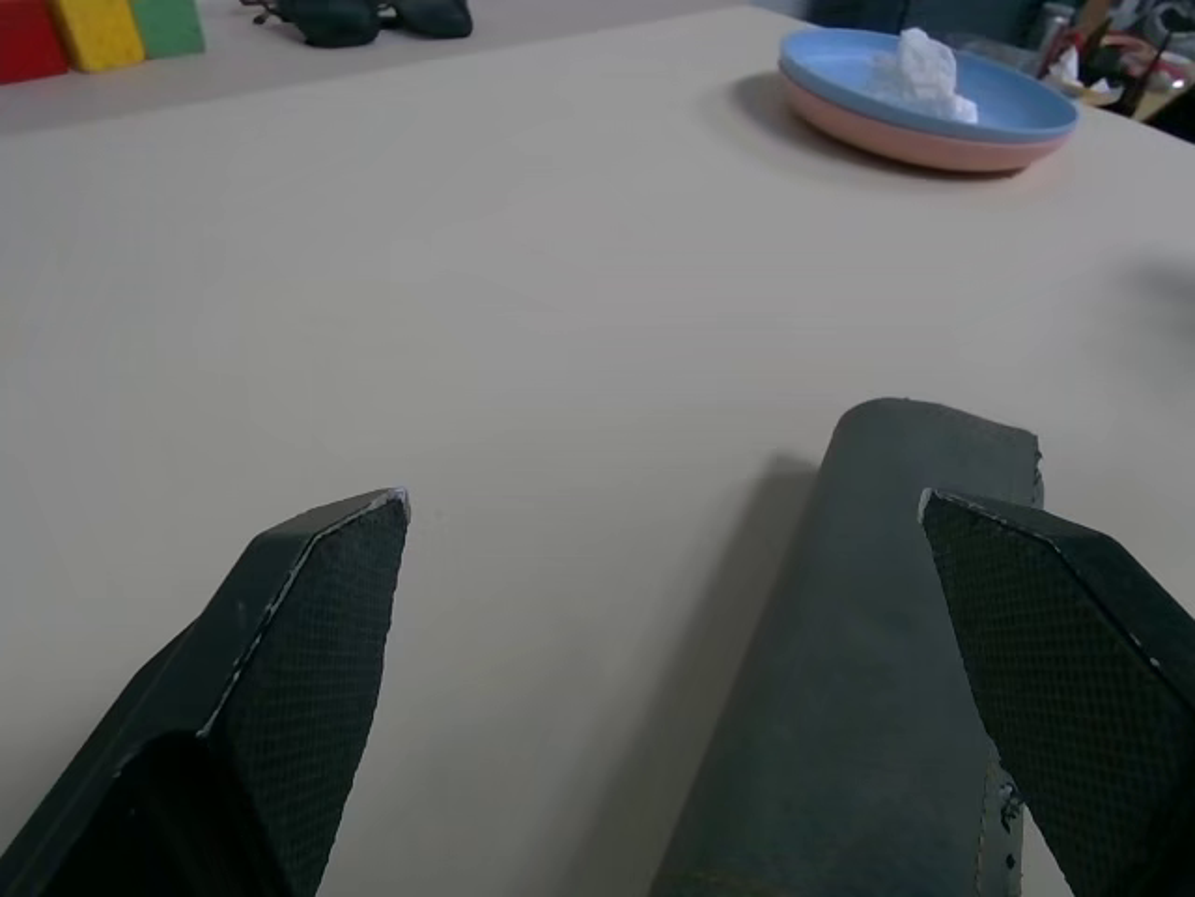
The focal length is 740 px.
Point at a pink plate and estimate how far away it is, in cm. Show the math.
Pixel: (930, 150)
Edge pixels: (793, 107), (1037, 160)
Span in pixels = sqrt((1037 - 793)^2 + (160 - 107)^2) = 250 px
Real span ≈ 14.4 cm
Distance from the camera = focal length * real span / span in pixels = 740 * 14.4 / 250 = 42.6 cm
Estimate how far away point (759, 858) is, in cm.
11.7
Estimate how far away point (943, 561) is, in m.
0.10
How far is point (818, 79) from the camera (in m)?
0.42
